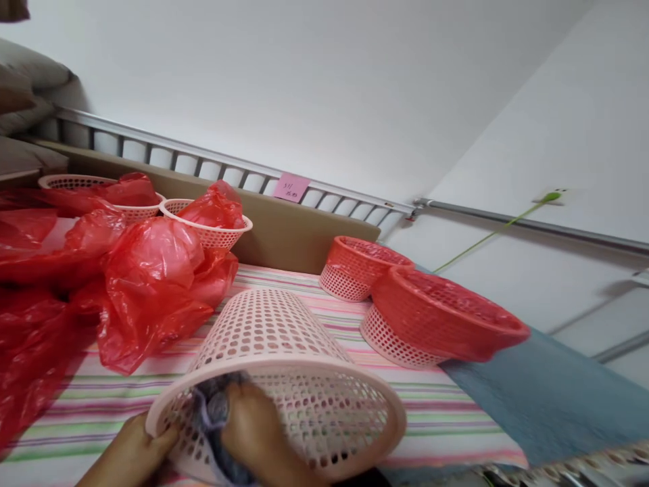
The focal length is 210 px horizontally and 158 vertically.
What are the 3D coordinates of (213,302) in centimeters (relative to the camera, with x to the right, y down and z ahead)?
(-25.7, 18.7, 45.1)

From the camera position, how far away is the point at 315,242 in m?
0.974

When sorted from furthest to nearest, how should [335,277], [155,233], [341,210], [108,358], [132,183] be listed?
[341,210]
[335,277]
[132,183]
[155,233]
[108,358]

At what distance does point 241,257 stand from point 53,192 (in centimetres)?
66.3

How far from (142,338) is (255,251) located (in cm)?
63.3

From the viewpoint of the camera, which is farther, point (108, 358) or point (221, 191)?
point (221, 191)

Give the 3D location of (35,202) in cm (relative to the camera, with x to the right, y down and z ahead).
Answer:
(-58.7, -11.4, 28.2)

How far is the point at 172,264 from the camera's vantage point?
0.314 metres

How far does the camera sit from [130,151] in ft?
2.128

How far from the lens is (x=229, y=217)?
0.530 m

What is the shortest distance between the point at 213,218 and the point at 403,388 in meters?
0.749

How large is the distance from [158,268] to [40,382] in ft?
0.842

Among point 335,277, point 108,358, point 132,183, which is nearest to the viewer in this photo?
point 108,358

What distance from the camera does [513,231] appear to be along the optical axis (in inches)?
45.12

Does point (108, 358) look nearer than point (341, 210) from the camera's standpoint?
Yes

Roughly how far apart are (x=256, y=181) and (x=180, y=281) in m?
0.770

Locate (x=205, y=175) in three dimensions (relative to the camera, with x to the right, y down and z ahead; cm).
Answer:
(-51.1, -39.8, 82.2)

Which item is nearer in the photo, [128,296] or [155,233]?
[128,296]

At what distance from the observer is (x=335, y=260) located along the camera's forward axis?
83.3 cm

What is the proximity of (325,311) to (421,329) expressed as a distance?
0.889ft

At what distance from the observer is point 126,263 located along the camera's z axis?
12.04 inches

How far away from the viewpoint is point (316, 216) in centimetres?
95.5

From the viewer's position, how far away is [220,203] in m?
0.492
